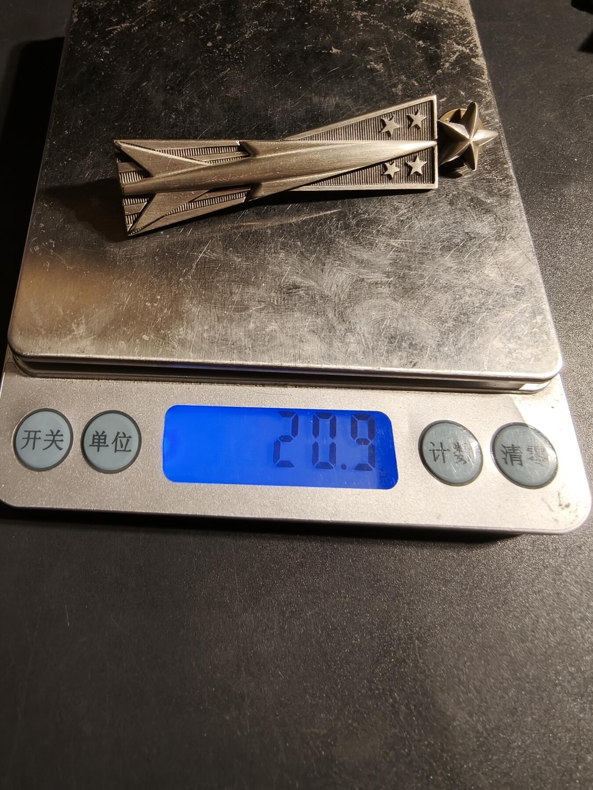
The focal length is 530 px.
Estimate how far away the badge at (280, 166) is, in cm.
10.6
